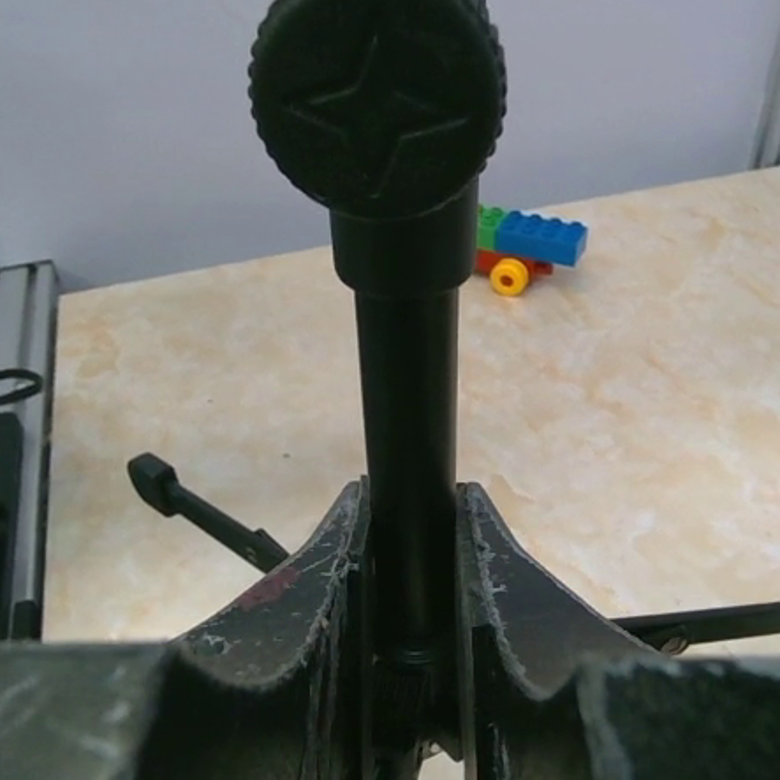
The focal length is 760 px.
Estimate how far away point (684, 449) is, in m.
0.460
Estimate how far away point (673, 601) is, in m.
0.377
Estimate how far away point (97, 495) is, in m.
0.436
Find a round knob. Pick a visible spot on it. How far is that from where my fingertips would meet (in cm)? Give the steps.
Where the fingertips would meet: pixel (420, 501), depth ≈ 14.9 cm
Round knob: pixel (375, 73), depth ≈ 7.5 cm
Ahead = object depth - fingertip depth = 7.5 - 14.9 = -7.4 cm
Right of the fingertips ≈ -0.2 cm
Down from the fingertips ≈ -5.3 cm
Total distance = sqrt(ahead^2 + right^2 + down^2) = sqrt((-7.4)^2 + (-0.2)^2 + (-5.3)^2) = 9.1 cm
